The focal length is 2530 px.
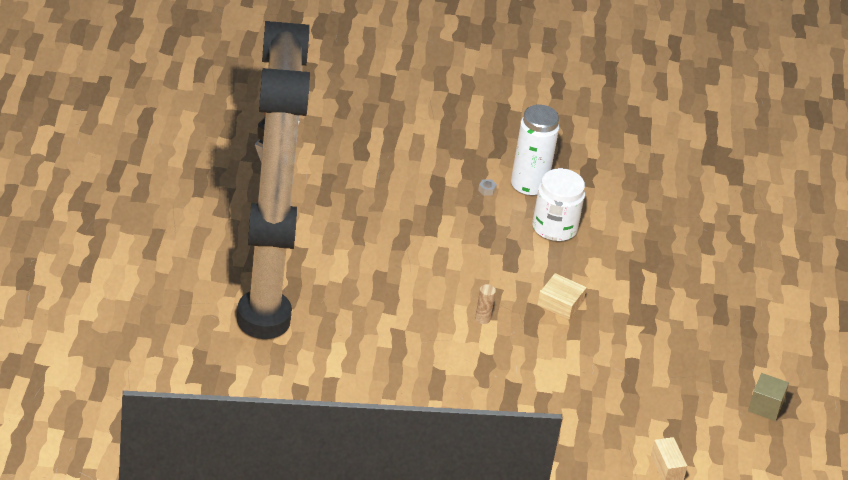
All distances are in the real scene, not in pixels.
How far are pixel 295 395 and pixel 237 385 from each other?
0.291 ft

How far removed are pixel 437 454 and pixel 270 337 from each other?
733 mm

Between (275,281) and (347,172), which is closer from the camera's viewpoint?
(275,281)

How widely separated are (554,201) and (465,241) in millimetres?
159

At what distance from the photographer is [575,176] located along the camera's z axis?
13.453 feet

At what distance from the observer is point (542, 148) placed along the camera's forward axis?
413.4 centimetres

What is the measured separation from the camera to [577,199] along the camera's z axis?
4078mm

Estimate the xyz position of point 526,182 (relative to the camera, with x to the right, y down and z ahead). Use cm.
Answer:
(16.9, -9.5, 418.4)

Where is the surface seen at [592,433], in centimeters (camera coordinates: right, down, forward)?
(25.4, 29.1, 381.5)

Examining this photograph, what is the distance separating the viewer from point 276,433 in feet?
10.401

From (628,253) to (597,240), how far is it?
5.6cm

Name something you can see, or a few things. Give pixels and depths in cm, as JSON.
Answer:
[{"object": "block", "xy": [668, 459], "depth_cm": 374.6}]

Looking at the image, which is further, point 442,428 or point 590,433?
point 590,433

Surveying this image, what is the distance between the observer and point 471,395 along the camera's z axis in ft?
12.621

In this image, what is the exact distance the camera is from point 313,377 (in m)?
3.839

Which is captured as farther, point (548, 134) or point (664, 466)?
point (548, 134)

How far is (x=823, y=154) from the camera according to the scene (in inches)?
172.19

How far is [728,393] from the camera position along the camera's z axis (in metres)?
3.911
